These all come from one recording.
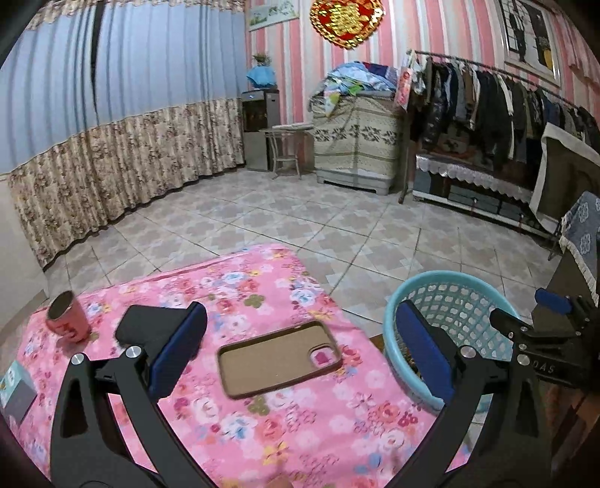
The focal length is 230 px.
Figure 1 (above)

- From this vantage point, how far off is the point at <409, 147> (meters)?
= 1.84
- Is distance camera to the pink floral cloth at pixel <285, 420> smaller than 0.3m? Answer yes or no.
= Yes
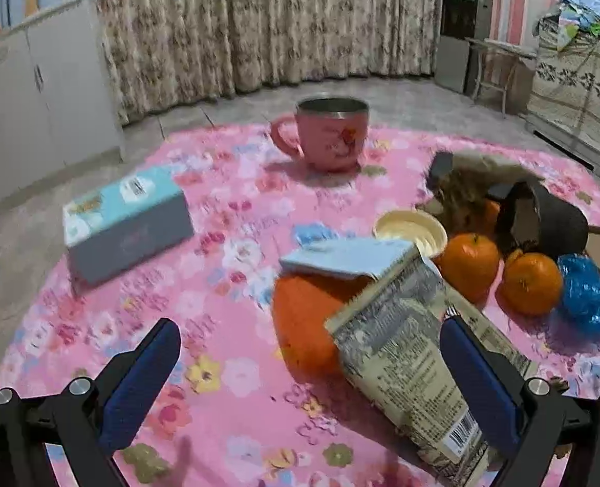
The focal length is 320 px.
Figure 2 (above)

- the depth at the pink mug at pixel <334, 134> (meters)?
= 0.30
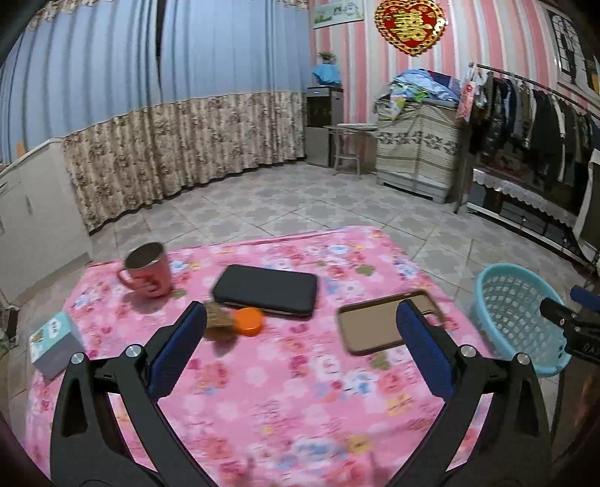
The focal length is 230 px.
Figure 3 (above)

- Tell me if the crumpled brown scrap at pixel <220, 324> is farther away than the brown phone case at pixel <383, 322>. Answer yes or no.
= No
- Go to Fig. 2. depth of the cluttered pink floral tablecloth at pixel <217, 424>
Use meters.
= 0.15
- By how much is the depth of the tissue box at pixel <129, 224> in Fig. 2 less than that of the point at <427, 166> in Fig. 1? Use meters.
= 1.44
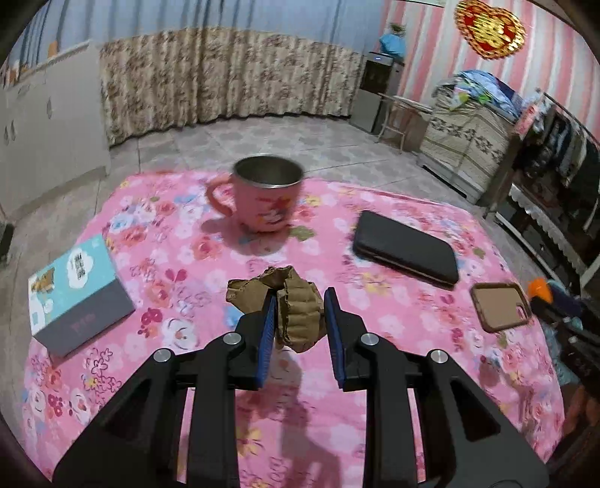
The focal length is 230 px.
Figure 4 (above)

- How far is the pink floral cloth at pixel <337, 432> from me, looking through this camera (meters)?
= 0.12
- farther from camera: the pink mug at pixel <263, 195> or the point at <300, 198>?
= point at <300, 198>
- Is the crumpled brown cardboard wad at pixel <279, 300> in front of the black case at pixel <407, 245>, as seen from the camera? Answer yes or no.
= Yes
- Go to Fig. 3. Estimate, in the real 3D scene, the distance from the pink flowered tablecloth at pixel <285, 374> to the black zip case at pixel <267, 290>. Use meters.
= 0.13
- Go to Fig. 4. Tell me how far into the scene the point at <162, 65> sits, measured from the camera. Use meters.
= 1.22
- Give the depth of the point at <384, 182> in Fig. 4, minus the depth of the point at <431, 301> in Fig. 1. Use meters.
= 1.15
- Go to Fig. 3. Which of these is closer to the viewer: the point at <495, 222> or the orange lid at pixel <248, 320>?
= orange lid at pixel <248, 320>
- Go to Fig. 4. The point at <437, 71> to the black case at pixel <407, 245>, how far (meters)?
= 2.71
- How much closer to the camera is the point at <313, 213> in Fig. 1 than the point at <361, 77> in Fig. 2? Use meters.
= 0.81
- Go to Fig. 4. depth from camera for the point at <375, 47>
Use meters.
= 1.99
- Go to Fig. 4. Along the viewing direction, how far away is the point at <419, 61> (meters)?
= 1.80
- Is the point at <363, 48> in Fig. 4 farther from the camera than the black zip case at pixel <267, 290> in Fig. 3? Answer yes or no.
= Yes
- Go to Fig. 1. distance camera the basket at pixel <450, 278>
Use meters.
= 0.33
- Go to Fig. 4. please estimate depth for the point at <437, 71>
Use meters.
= 1.71
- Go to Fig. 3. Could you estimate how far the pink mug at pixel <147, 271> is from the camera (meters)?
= 0.28
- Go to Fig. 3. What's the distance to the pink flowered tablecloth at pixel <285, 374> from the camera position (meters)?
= 0.22
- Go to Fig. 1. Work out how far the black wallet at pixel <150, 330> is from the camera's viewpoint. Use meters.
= 0.27
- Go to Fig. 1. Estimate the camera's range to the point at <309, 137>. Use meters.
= 2.41
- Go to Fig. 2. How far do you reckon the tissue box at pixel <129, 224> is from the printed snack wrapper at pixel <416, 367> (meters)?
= 0.22
